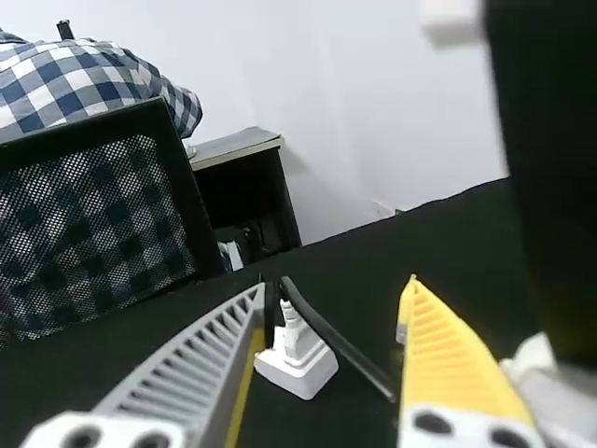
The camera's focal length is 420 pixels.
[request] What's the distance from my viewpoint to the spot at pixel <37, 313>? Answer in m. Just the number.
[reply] 0.55
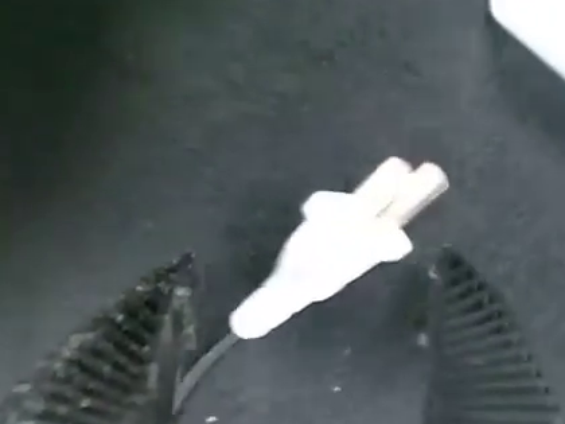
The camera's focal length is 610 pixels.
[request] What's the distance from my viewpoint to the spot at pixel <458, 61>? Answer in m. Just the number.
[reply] 0.11
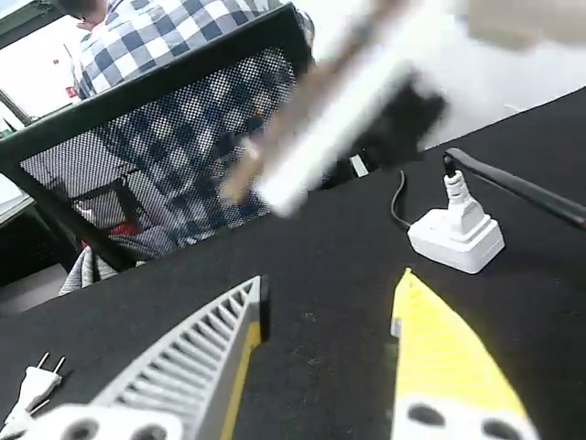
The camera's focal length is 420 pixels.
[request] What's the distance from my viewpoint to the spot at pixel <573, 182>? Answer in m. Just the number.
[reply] 0.27
